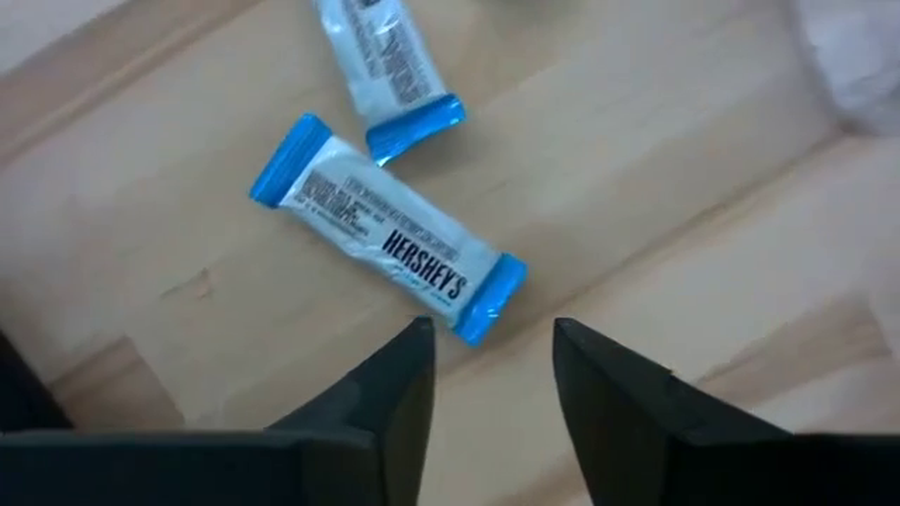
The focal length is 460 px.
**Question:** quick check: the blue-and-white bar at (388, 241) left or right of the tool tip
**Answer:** Left

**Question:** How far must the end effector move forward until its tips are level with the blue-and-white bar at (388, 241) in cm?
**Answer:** 5.2 cm

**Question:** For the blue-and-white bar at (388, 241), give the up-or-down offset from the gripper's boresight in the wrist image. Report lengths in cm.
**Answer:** Up: 0.7 cm

